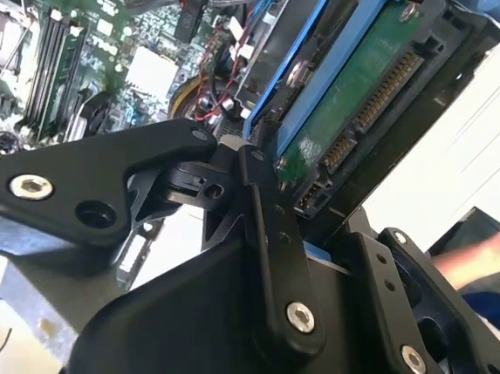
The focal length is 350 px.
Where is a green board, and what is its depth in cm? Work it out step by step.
Location: (388, 34)
Opposite edges: (286, 182), (398, 19)
Size in the image = sqrt((398 - 286)^2 + (182 - 19)^2) = 198 px
True size ≈ 6.2 cm
Distance = focal length * true size / size in the image = 350 * 6.2 / 198 = 11.0 cm
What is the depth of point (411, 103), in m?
0.10
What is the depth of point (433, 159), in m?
0.46
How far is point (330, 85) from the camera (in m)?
0.12
